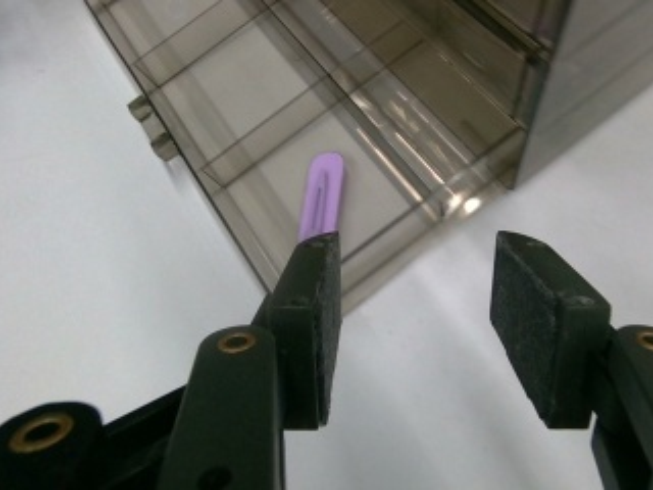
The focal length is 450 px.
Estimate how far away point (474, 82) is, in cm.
18.1
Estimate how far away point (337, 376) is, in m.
0.159
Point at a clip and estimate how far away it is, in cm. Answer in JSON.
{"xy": [321, 192], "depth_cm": 18.1}
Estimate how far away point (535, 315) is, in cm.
8.0
